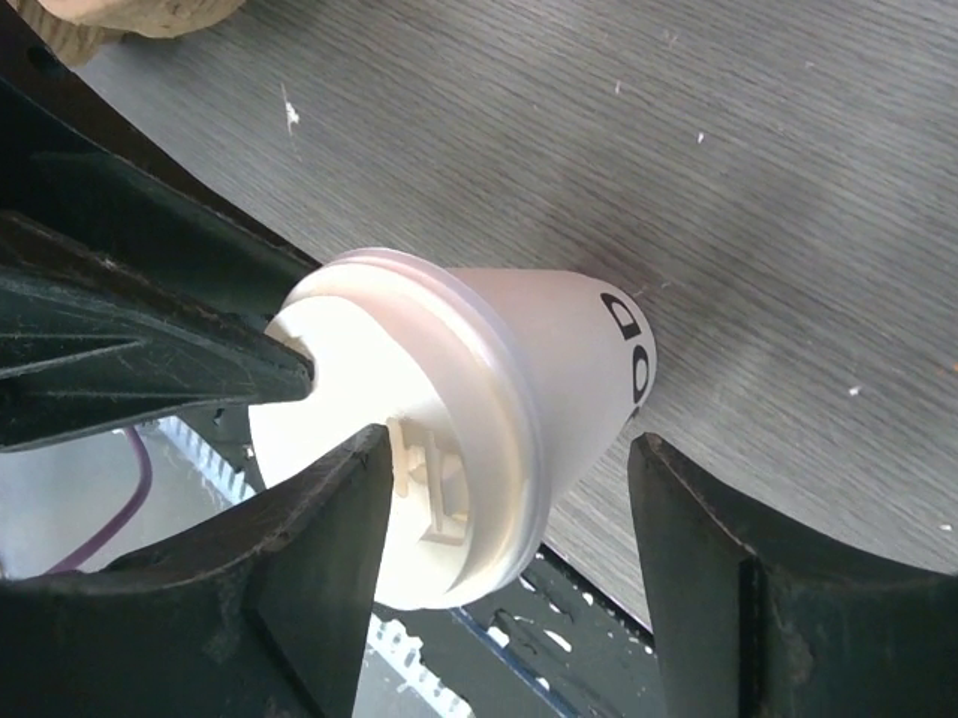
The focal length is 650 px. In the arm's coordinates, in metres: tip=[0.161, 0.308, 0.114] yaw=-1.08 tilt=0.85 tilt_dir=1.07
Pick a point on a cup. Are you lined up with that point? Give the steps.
Cup: at (496, 359)
Where the gripper would land if lowered vertically: (509, 445)
Gap right in the picture ≈ 0.004 m
Gap up in the picture ≈ 0.022 m
Picture right, in the arm's axes = (cos(yaw), sin(yaw)) = (cos(-1.08), sin(-1.08)) = (0.471, -0.882)
Picture up, in the arm's axes = (-sin(yaw), cos(yaw)) = (0.882, 0.471)
Move = gap right × picture right + gap up × picture up = 0.004 × (0.471, -0.882) + 0.022 × (0.882, 0.471) = (0.021, 0.007) m
Target = tip + move = (0.161, 0.308) + (0.021, 0.007) = (0.182, 0.315) m
Length of the move = √(0.021² + 0.007²) = 0.022 m
Lined up (within 0.02 m)? 0.022 ≥ 0.02, so no
